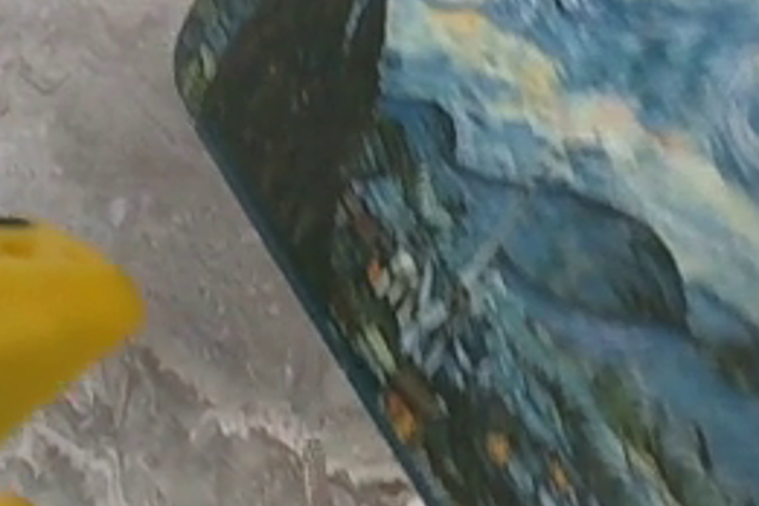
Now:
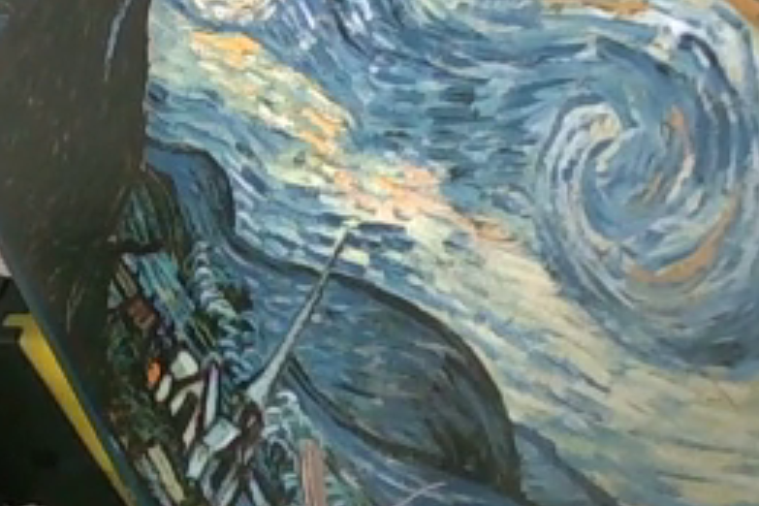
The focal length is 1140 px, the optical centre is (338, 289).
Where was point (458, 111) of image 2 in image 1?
[652, 60]
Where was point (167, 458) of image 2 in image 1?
[382, 337]
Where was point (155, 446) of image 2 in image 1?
[372, 328]
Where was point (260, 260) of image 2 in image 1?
[476, 178]
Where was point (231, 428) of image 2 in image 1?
[442, 308]
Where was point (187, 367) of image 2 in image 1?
[405, 264]
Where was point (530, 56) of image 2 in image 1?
[713, 18]
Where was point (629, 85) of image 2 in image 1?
out of view
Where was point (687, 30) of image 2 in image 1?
out of view
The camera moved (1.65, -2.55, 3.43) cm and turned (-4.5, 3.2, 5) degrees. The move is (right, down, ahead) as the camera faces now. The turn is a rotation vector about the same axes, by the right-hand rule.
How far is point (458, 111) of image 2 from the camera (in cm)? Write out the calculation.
In image 1: (652, 60)
Lens distortion: small
Corrected for the turn = (652, 60) rotated by (4.5, -3.2, -5) degrees = (565, -55)
Disparity in y = -55 - 111 = -166 px
Pixels from centre = -55 - 289 = -344 px
Depth = (focal length * move down - pixels from centre * move ahead) / disparity = (1140 * (-2.55) - (-344) * 3.43) / (-166) = (-2907 - (-1179.92)) / (-166) = -1727.08 / (-166) = 10.4 cm
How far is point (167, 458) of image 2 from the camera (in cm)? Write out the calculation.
In image 1: (382, 337)
Lens distortion: small
Corrected for the turn = (382, 337) rotated by (4.5, -3.2, -5) degrees = (318, 246)
Disparity in y = 246 - 458 = -212 px
Pixels from centre = 246 - 289 = -43 px
Depth = (focal length * move down - pixels from centre * move ahead) / disparity = (1140 * (-2.55) - (-43) * 3.43) / (-212) = (-2907 - (-147.49)) / (-212) = -2759.51 / (-212) = 13.0 cm
